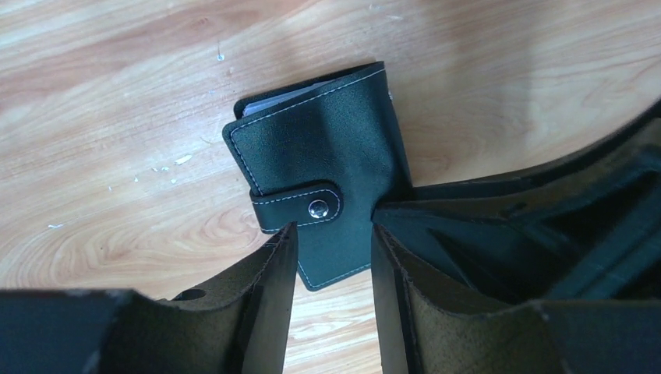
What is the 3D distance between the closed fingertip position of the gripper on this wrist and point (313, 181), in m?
0.027

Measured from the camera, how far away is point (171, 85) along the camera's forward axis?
0.154m

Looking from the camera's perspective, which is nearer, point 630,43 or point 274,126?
point 274,126

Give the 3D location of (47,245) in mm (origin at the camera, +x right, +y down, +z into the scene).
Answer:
(-156, 29, 179)

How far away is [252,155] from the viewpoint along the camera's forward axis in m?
0.154

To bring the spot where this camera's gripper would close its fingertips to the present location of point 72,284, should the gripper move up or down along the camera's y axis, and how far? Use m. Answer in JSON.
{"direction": "down", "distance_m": 0.036}

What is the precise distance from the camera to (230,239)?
0.626ft

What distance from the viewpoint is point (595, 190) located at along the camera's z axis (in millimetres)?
81

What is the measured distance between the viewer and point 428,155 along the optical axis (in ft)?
0.602

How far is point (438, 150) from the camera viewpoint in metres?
0.183

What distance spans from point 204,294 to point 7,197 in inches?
6.61

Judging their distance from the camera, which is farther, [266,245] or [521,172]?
[521,172]

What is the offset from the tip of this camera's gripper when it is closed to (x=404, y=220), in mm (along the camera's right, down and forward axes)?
(32, -4, 3)

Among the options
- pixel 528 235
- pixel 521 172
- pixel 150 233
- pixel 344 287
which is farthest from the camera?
pixel 344 287

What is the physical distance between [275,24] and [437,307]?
0.449ft

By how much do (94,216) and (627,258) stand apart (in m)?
0.219

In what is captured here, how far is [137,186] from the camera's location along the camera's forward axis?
0.172 metres

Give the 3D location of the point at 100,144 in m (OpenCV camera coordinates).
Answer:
(-0.114, -0.022, 0.161)

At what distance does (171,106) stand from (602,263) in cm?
17.3

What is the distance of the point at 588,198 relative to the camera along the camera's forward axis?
0.083 meters

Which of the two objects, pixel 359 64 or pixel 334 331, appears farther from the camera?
pixel 334 331

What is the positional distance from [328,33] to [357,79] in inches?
1.08

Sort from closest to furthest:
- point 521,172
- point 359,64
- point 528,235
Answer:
point 528,235 → point 521,172 → point 359,64

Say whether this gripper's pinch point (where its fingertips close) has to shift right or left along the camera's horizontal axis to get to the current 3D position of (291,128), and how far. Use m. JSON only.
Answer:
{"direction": "left", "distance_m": 0.019}

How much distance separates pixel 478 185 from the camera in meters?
0.145

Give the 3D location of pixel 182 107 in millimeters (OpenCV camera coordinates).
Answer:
(-73, -40, 159)

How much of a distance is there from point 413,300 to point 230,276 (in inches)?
1.80
